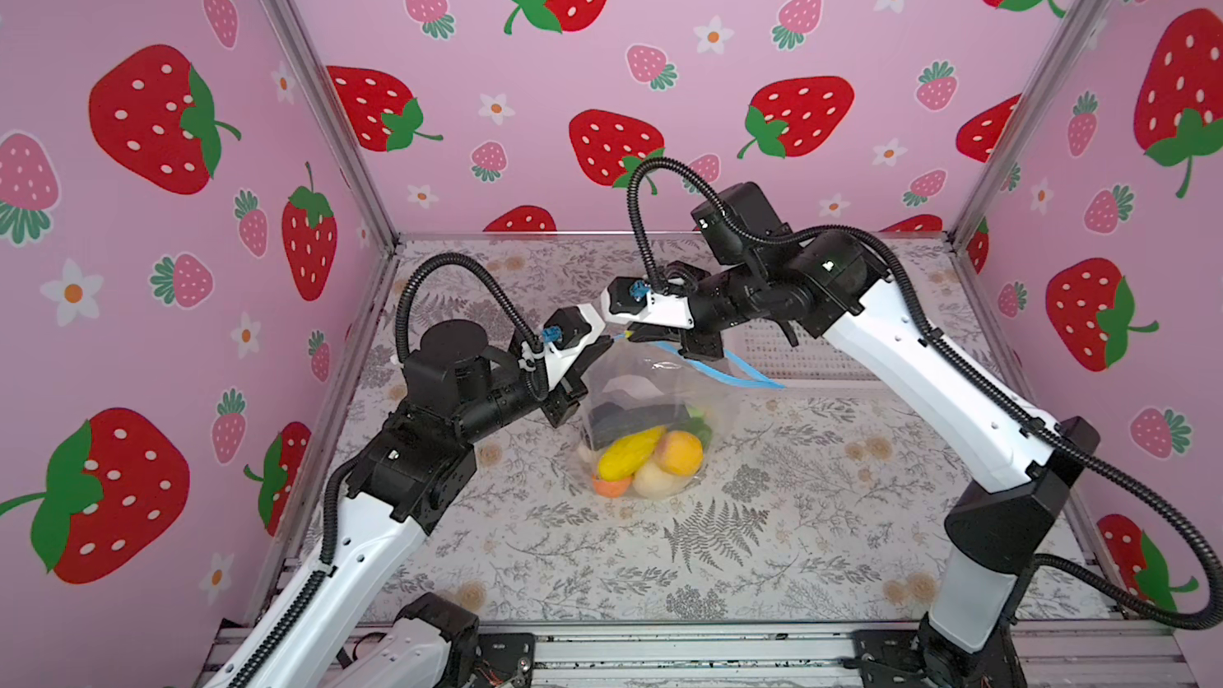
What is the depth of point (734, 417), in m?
0.984
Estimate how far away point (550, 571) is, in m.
0.834
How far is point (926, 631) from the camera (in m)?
0.669
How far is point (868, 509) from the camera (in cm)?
88.8
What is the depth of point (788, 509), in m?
0.891
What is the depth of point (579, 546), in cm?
85.6
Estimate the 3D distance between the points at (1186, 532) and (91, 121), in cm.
98.3
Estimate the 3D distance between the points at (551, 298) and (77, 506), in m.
0.697
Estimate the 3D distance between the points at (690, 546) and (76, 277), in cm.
77.6
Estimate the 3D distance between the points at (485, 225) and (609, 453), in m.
0.627
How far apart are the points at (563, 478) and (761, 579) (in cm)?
32.0
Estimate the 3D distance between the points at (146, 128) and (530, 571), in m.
0.717
